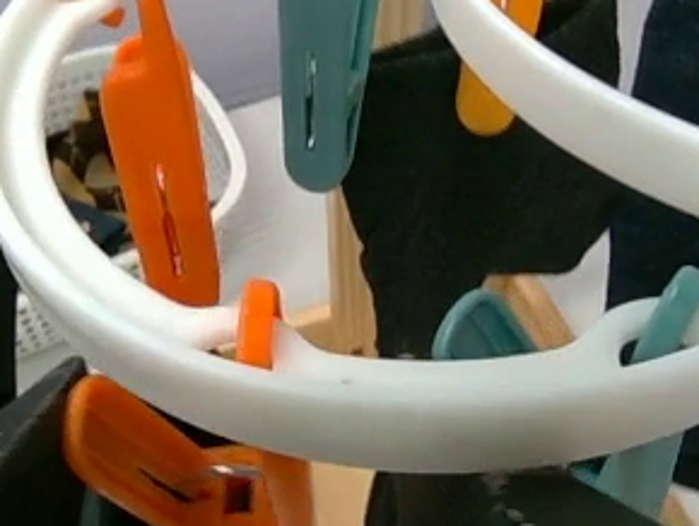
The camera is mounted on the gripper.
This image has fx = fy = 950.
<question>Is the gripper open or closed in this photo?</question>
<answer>It isn't possible to tell, because no gripper jaws can be clearly made out.</answer>
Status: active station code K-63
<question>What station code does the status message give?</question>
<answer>K-63</answer>
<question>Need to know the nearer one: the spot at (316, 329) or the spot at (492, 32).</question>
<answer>spot at (492, 32)</answer>
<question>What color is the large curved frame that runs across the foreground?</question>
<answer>White</answer>
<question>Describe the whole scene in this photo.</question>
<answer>A white, rounded plastic hanging frame fills the foreground, with orange and teal clips attached to it and a yellow-orange one near the top. Dark fabric and pale wooden bars are visible behind it. A white basket with small holes, holding dark and brown items, sits in the background on the left.</answer>
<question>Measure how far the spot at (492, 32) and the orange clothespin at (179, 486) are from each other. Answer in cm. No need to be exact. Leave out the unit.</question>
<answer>8</answer>
